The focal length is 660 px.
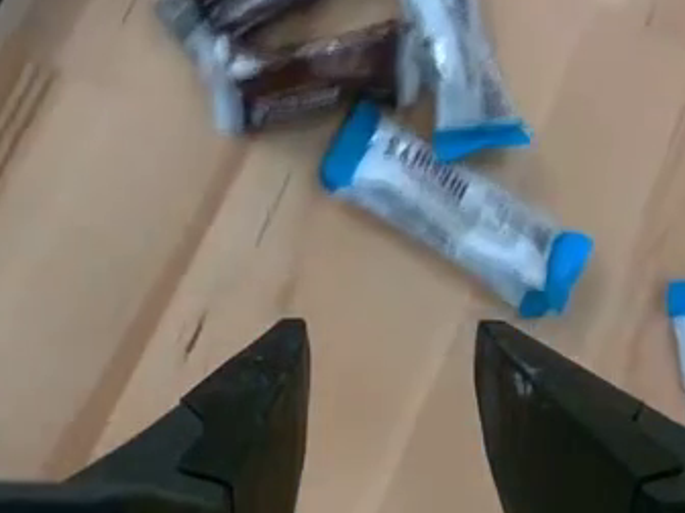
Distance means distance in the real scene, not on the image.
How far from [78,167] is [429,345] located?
0.127m

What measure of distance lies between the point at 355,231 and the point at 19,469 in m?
0.125

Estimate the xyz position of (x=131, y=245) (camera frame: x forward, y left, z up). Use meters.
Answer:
(0.208, 0.067, 0.004)

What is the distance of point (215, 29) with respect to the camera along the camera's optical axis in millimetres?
210

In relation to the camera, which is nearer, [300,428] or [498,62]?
[300,428]

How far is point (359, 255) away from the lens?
0.716 ft

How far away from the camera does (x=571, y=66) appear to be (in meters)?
0.239

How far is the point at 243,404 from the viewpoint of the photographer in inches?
2.91

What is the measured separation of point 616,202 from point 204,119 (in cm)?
14.6

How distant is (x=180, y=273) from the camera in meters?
0.209

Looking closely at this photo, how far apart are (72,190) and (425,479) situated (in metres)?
0.145

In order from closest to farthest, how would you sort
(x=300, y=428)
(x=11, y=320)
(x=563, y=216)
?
(x=300, y=428) < (x=11, y=320) < (x=563, y=216)

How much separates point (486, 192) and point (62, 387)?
0.146 metres

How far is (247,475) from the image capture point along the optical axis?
62 millimetres

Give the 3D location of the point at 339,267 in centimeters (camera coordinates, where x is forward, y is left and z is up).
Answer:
(21.7, 0.1, -0.4)

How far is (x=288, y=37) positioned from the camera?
224 mm

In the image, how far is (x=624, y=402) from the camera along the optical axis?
77 millimetres

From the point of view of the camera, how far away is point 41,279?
0.665 ft

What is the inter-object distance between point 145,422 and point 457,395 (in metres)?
0.099

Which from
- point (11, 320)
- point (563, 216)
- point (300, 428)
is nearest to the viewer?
point (300, 428)

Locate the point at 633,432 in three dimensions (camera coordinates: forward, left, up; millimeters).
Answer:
(69, -30, -18)

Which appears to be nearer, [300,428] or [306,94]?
[300,428]

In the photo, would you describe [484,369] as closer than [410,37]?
Yes
